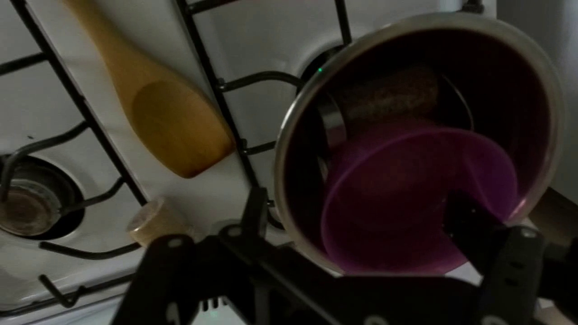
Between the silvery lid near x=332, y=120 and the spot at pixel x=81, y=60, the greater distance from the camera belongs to the spot at pixel x=81, y=60.
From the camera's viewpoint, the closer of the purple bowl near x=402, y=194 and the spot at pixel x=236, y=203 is the purple bowl near x=402, y=194.
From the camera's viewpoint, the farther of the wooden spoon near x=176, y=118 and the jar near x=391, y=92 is the wooden spoon.
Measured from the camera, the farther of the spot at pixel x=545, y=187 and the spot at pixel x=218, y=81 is the spot at pixel x=218, y=81.
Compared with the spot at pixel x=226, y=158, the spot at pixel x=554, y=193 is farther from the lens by 3.0 inches.
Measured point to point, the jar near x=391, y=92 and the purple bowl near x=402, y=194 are 3.1 inches apart.
